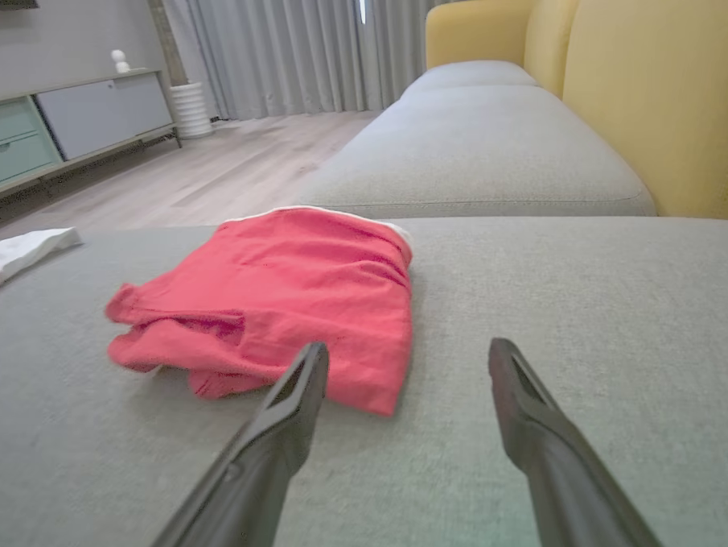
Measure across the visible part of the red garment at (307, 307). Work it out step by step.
Actual span ~ 15.8 cm
Opposite edges: (120, 289), (410, 317)
Span in the image = sqrt((410 - 120)**2 + (317 - 289)**2) = 291 px
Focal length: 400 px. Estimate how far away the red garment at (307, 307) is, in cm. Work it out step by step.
Distance = focal length * actual span / span in the image = 400 * 15.8 / 291 = 21.7 cm
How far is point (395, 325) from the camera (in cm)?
21.1
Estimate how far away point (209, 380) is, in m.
0.196
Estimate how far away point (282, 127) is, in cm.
307.4
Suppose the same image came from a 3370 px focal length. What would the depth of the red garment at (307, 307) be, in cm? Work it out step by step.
Distance = focal length * actual span / span in the image = 3370 * 15.8 / 291 = 183.0 cm
